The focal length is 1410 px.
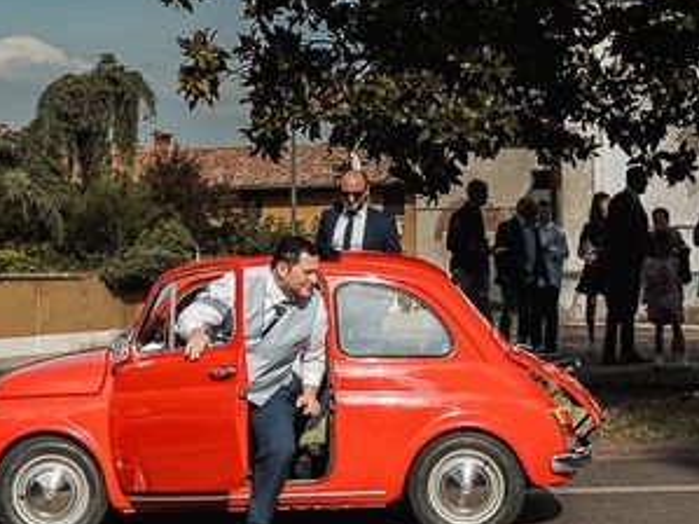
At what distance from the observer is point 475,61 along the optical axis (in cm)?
1162

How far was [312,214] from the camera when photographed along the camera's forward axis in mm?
63453

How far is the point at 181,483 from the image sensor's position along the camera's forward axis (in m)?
7.45

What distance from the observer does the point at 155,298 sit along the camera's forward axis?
25.4 feet

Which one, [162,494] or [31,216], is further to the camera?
[31,216]

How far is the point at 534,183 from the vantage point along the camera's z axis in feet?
156

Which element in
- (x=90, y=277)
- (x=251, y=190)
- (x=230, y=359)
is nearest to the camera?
(x=230, y=359)

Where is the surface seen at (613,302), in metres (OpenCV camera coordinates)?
(3.04, 0.47, 16.38)

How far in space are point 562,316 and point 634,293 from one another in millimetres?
21468

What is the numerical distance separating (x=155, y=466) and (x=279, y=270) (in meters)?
1.23

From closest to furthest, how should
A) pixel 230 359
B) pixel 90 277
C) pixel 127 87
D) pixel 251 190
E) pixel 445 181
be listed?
pixel 230 359 → pixel 445 181 → pixel 90 277 → pixel 127 87 → pixel 251 190

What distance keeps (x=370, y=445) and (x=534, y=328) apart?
8.95 metres

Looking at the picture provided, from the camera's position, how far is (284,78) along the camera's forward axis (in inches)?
514

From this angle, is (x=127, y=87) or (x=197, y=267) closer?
(x=197, y=267)

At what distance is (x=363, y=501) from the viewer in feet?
25.0

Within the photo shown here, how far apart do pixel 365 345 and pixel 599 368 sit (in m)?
9.04

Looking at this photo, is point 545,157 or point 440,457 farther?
point 545,157

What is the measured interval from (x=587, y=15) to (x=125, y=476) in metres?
7.36

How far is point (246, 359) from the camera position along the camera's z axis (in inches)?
290

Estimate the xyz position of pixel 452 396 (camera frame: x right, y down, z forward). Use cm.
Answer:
(55, 71, 758)

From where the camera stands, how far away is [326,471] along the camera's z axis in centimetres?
760

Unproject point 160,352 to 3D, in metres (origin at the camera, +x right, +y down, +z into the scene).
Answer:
(-1.02, 0.48, 7.54)

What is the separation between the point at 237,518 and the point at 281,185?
56.1 meters
